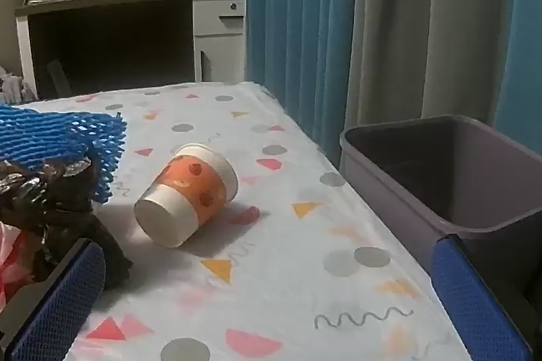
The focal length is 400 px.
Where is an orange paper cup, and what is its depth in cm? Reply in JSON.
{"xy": [196, 181], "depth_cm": 34.4}
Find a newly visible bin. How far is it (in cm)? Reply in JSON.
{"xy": [448, 175], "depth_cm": 54.0}
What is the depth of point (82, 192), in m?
0.28
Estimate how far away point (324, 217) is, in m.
0.38
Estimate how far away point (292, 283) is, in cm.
29.1
